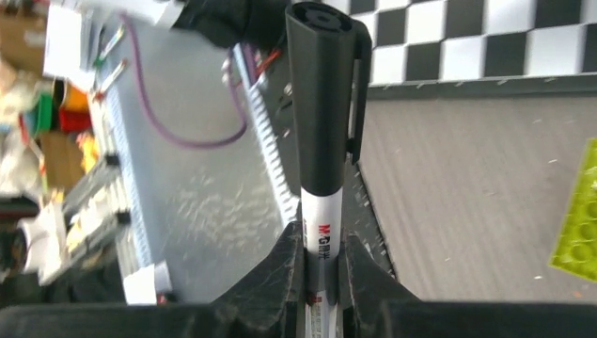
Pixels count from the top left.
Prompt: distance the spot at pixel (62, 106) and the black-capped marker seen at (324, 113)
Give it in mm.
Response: ~2889 millimeters

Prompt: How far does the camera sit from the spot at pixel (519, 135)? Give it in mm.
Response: ~324 millimeters

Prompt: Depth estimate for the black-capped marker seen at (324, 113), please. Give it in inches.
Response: ~3.3 inches

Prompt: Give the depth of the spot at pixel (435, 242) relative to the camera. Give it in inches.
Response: ~14.7 inches

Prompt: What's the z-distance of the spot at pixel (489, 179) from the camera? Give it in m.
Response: ~0.340 meters

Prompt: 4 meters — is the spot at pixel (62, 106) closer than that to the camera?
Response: yes

